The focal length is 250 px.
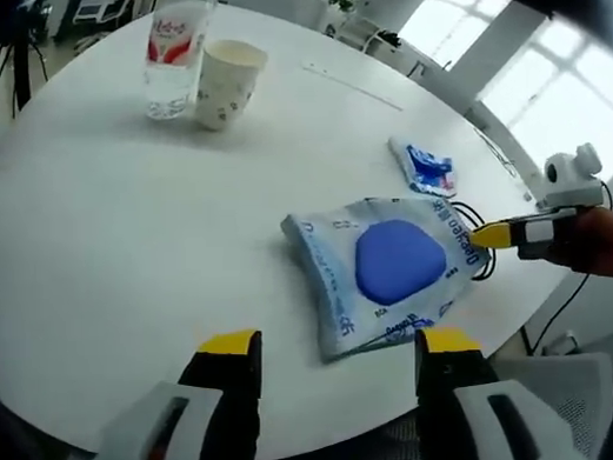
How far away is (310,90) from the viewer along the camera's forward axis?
377 millimetres

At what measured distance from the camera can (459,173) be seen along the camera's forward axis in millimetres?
484

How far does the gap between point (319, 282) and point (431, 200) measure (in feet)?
0.582

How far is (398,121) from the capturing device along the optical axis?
18.72 inches

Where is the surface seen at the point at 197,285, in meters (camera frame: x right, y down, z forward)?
(-0.071, 0.035, 0.147)

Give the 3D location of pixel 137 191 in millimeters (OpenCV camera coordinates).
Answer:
(-133, -28, 159)

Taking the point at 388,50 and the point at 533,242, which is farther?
the point at 388,50

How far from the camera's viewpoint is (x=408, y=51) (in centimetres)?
288.4

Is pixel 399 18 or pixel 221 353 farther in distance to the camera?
pixel 399 18

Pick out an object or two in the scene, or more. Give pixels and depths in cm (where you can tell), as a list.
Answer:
- round white table (132, 250): 13.7 cm
- blue tissue pack (426, 167): 35.4 cm
- grey mesh chair (591, 378)
- water bottle (177, 55)
- thin straight rod (350, 85): 48.8 cm
- paper cup (228, 82): 18.2 cm

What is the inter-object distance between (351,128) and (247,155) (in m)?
0.193

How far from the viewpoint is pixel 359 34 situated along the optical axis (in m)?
2.454

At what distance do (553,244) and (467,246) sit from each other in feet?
0.342

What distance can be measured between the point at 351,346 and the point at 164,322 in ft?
0.397

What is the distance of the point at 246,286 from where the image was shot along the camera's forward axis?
161mm

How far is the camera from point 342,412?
0.133 meters

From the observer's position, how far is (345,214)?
22.0cm

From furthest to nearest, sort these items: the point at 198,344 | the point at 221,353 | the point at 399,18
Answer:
1. the point at 399,18
2. the point at 198,344
3. the point at 221,353
